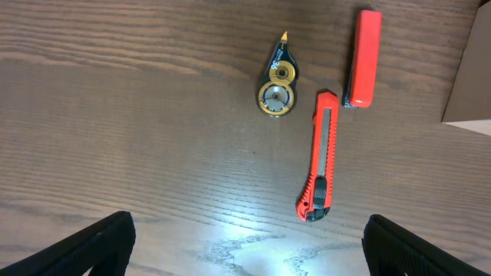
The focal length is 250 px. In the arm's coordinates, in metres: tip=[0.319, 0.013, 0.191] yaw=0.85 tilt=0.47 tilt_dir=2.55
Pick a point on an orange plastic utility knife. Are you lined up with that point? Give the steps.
Orange plastic utility knife: pixel (316, 198)
Spot straight below the gripper: (257, 168)
Gap right in the image ~ 0.067 m
Gap up in the image ~ -0.031 m
Image right, in the arm's axes = (cos(yaw), sin(yaw)) = (cos(0.85), sin(0.85)) = (0.660, 0.751)
Image up, in the arm's axes = (-sin(yaw), cos(yaw)) = (-0.751, 0.660)
Move = gap right * image right + gap up * image up = 0.067 * (0.660, 0.751) + (-0.031) * (-0.751, 0.660) = (0.068, 0.030) m
New position = tip + move = (0.319, 0.013) + (0.068, 0.030) = (0.387, 0.043) m
Distance to move = sqrt(0.068**2 + 0.030**2) = 0.074 m
Lined up (within 0.02 m)? 0.074 >= 0.02, so no
